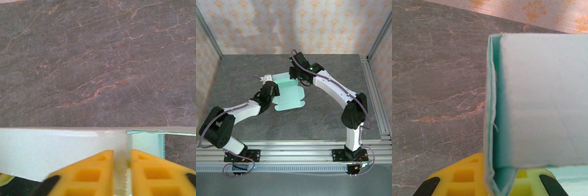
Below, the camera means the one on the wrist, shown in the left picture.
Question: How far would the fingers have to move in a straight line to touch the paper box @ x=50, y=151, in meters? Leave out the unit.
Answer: 0.061

